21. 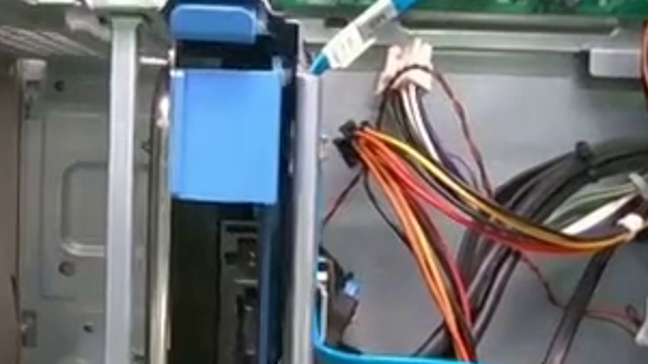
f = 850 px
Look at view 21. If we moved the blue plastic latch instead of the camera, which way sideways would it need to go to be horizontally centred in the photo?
right

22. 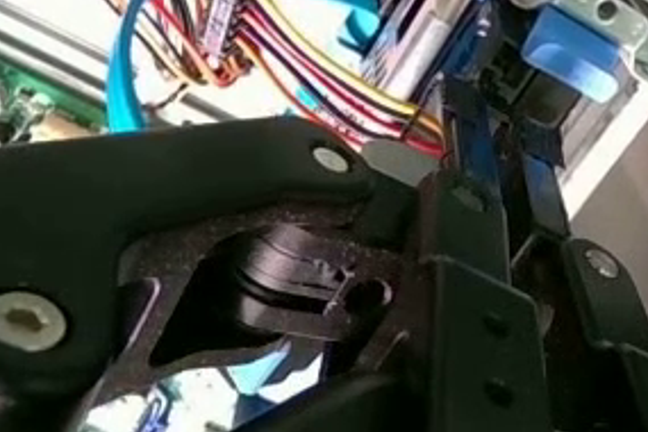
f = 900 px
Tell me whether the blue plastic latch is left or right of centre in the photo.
right

